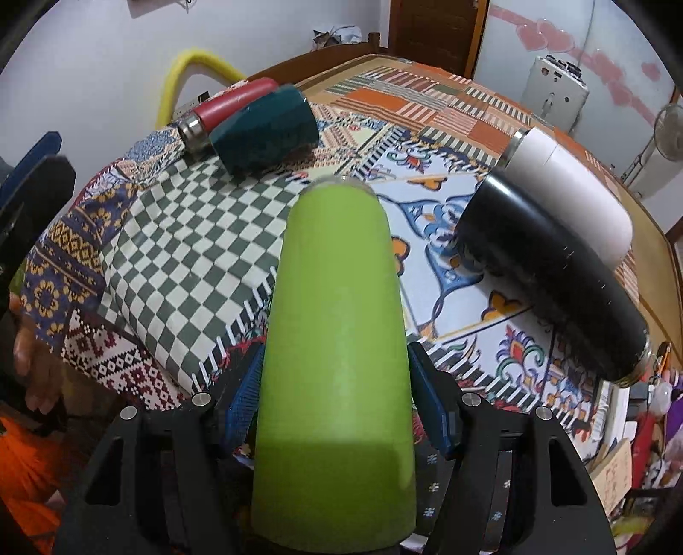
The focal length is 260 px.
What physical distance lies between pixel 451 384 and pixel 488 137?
77.8 cm

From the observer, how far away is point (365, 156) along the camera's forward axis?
0.242 meters

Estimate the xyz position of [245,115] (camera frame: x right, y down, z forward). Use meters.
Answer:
(-0.074, -0.141, 0.181)

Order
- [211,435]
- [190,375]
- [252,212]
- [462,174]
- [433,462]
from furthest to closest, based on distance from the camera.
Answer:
1. [462,174]
2. [252,212]
3. [190,375]
4. [433,462]
5. [211,435]

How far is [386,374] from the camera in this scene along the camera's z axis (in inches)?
3.28

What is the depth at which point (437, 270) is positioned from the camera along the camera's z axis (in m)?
0.177

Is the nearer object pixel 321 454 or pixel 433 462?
pixel 321 454

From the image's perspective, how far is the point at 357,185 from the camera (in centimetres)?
12.9

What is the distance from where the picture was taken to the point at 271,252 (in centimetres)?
18.6

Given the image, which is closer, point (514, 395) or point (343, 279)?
point (343, 279)

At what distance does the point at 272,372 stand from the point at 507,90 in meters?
2.157

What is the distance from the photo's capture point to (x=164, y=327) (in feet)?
0.521

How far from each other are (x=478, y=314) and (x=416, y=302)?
0.153 ft

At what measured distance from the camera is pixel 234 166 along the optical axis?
0.674 ft

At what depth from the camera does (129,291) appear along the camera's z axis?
171mm

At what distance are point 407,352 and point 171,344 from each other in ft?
0.498

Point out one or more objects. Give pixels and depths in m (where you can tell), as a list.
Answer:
- patterned bedspread [448,205]: 0.208 m
- lime green cup [337,324]: 0.088 m
- white cup [571,188]
- black cup [551,277]: 0.126 m

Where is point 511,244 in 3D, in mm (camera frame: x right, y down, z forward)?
(112, -24, 138)
